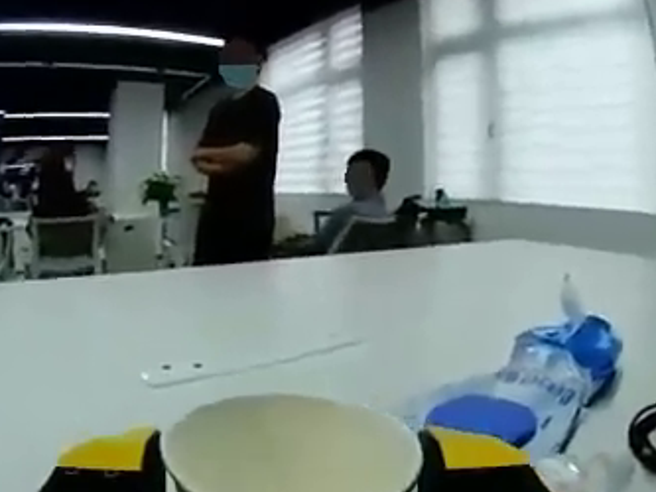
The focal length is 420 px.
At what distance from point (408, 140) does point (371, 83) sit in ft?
2.294

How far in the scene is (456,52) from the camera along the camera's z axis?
273.1 cm

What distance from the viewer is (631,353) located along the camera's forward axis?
1.436ft

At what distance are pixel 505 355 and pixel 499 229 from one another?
2.287m

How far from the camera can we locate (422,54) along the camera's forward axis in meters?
2.957

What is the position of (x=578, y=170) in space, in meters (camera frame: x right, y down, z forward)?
(1.468, -0.433, 2.096)

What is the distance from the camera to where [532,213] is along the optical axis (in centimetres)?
236.3

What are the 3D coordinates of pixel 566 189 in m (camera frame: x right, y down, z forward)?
(1.416, -0.324, 2.169)

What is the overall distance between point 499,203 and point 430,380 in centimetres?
240.8

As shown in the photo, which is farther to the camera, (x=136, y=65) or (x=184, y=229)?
(x=136, y=65)

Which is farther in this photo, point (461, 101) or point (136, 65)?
point (136, 65)

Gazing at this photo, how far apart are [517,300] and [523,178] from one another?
196.4cm

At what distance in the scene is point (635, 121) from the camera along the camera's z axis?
5.751 feet

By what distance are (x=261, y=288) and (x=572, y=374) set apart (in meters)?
0.597

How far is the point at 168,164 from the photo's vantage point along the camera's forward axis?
514.2 centimetres

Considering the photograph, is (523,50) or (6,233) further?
(6,233)

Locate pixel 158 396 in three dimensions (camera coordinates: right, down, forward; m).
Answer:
(-0.157, 0.142, 0.351)

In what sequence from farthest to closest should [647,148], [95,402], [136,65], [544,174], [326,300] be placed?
1. [136,65]
2. [544,174]
3. [647,148]
4. [326,300]
5. [95,402]

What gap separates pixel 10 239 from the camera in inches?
100.66

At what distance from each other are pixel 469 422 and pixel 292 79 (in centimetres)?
461.3

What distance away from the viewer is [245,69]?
6.640ft

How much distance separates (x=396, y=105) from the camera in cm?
321.7

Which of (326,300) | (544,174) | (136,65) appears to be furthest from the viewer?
(136,65)
